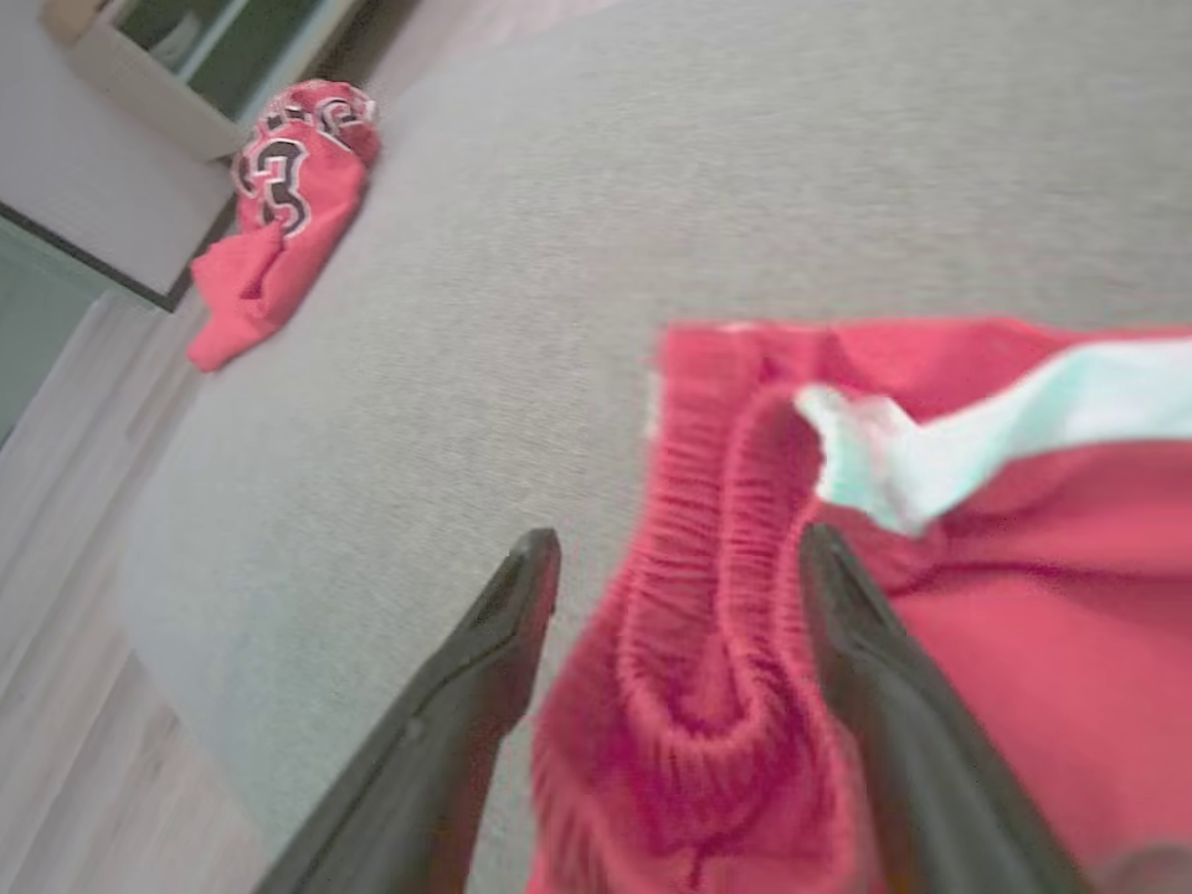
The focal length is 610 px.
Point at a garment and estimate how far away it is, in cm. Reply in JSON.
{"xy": [301, 165], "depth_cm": 39.2}
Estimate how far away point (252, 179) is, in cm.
40.7
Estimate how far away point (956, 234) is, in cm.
15.8
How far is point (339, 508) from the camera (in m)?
0.270
